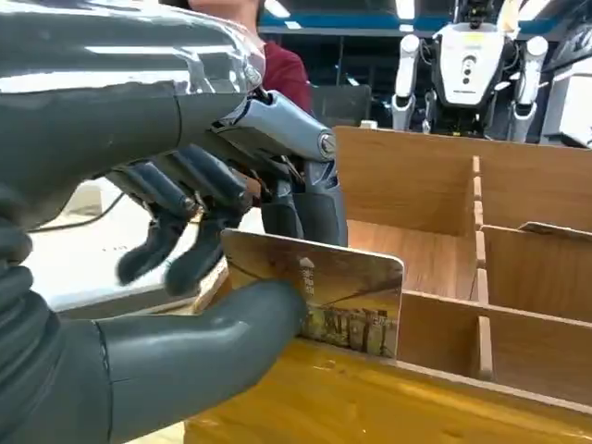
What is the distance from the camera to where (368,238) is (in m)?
0.253

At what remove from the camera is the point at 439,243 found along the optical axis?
24.8 cm

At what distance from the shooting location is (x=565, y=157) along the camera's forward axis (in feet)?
0.742

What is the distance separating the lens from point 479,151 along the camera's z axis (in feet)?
0.777

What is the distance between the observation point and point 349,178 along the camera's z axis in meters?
0.261

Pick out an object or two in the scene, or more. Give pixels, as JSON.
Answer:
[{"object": "card", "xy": [326, 291]}]
